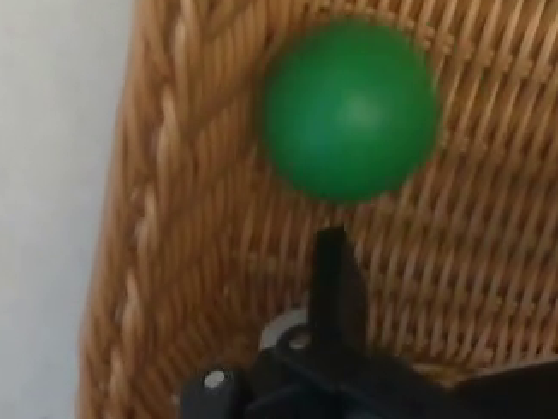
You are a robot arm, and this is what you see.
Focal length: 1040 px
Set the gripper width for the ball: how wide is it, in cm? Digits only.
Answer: 4.8
